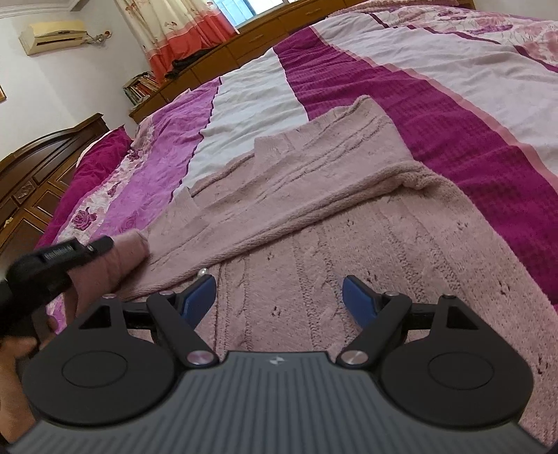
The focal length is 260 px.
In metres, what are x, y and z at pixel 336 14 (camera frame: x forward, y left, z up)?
(0.808, -0.236, 0.820)

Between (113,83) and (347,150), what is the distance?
9.840 feet

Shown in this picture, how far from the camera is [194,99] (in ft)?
3.525

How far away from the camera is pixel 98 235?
63.5 centimetres

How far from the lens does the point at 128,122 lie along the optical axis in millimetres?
2257

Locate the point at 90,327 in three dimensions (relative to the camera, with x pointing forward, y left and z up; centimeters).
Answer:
(6.3, 6.1, -3.6)

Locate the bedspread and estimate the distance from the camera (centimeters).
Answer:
(453, 115), 21.3 centimeters

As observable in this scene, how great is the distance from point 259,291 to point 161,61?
281.7 cm

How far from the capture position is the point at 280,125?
43.5 cm

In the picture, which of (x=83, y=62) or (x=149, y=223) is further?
(x=83, y=62)

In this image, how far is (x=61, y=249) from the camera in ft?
0.557

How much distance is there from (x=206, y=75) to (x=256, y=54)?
0.506 meters

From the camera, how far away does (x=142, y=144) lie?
4.129 feet

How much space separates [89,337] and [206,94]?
46.09 inches

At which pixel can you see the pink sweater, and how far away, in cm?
(314, 196), 23.5 cm

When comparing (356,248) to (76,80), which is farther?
(76,80)

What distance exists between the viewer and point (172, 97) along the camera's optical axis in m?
2.215

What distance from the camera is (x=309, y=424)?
0.036m

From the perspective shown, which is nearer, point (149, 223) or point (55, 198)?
point (149, 223)
